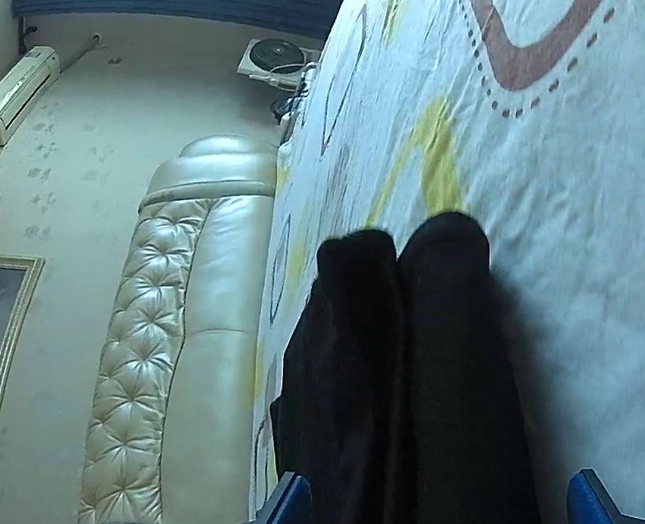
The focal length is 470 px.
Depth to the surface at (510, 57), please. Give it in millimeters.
190 millimeters from the camera.
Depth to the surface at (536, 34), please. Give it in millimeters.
169 millimeters from the camera.
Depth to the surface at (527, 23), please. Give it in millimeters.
179 millimeters from the camera.
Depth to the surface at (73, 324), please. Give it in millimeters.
1694 millimeters from the camera.
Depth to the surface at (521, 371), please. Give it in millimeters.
137 millimeters from the camera.
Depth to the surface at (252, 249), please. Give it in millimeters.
1632 millimeters from the camera.
